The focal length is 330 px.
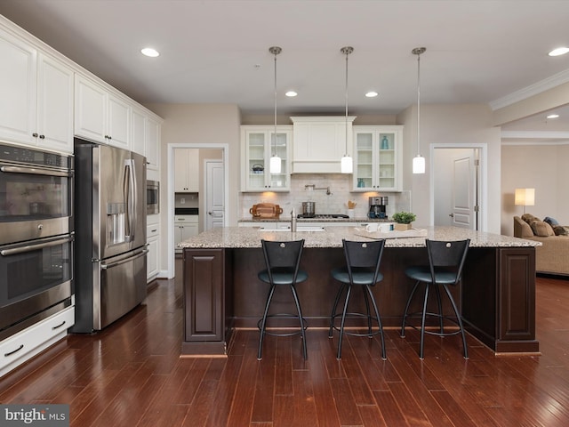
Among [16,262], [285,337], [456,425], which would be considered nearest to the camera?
[456,425]

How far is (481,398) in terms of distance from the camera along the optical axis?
2004 mm

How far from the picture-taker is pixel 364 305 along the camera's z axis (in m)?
3.12

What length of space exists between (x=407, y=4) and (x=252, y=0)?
1.18m

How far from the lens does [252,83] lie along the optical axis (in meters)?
4.13

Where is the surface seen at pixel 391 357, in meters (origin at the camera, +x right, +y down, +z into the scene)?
(0.84, 1.12, 2.54)

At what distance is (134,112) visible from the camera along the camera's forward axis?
13.7ft

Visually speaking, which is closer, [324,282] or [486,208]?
[324,282]

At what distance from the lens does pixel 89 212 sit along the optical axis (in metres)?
3.00

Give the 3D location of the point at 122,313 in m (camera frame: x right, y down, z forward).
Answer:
(-1.67, 1.03, 3.35)

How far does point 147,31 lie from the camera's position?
2871 millimetres

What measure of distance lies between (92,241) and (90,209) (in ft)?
0.97

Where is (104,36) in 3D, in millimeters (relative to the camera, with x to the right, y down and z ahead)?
(-1635, -1603, 2957)

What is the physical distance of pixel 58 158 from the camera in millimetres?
2707

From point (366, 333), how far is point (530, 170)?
22.5 feet

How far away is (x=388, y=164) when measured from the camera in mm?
5488

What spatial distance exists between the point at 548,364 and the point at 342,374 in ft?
5.20

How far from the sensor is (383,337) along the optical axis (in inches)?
104

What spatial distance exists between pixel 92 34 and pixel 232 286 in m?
2.60

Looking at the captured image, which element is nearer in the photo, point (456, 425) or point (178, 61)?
point (456, 425)

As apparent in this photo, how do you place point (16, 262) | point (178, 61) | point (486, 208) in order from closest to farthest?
point (16, 262) < point (178, 61) < point (486, 208)

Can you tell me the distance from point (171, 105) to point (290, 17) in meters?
2.97

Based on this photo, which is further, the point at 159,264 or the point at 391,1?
the point at 159,264
